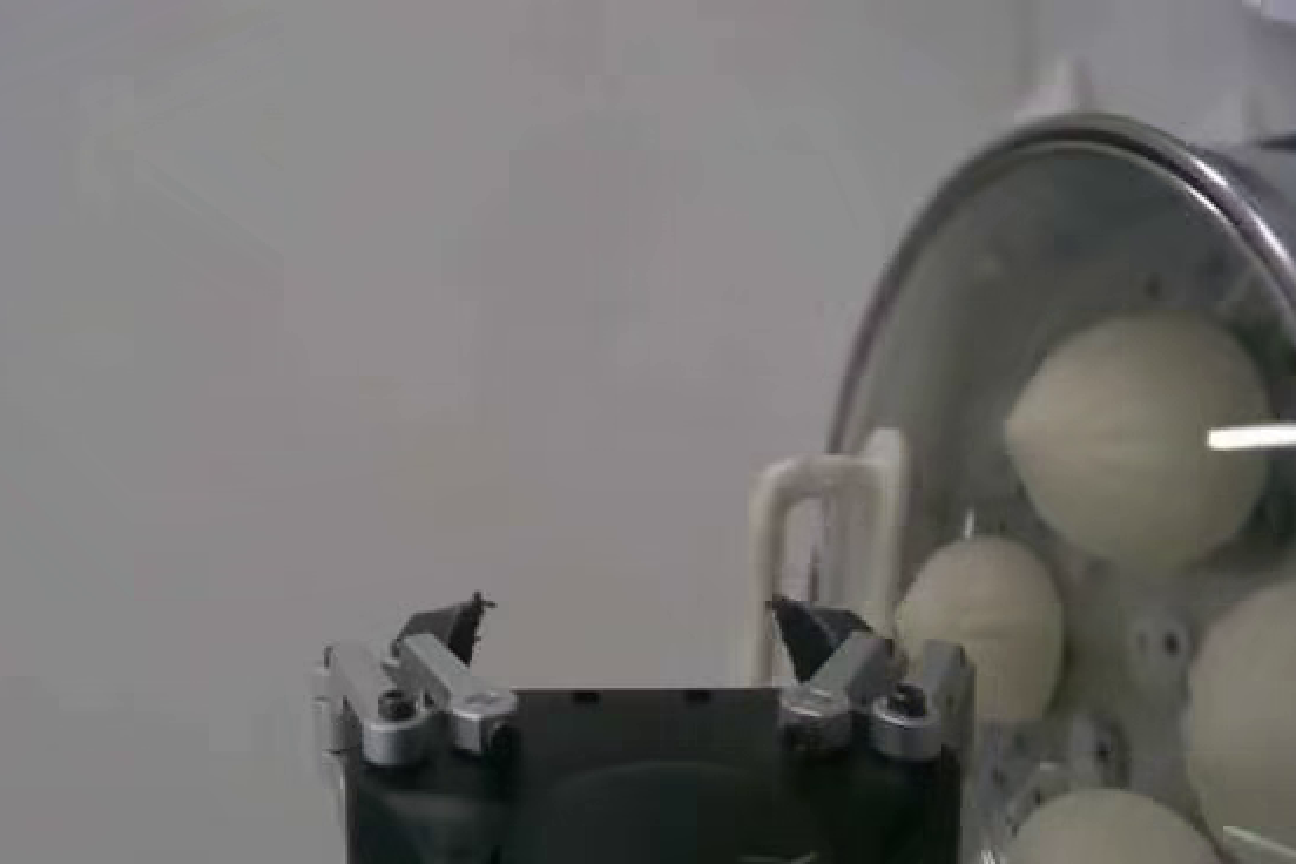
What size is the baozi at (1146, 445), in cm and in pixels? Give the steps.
True size ≈ 7.2 cm
Edges: (1092, 328), (1199, 558)
Apparent size = √((1199 − 1092)² + (558 − 328)²) = 254 px
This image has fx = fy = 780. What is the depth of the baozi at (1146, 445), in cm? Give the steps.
Distance from the camera = focal length × true size ÷ apparent size = 780 × 7.2 ÷ 254 = 22.1 cm
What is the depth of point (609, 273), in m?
0.579
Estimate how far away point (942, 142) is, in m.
0.607
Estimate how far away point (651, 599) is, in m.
0.559
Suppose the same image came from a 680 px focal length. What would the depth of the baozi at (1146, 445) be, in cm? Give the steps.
Distance from the camera = focal length × true size ÷ apparent size = 680 × 7.2 ÷ 254 = 19.3 cm
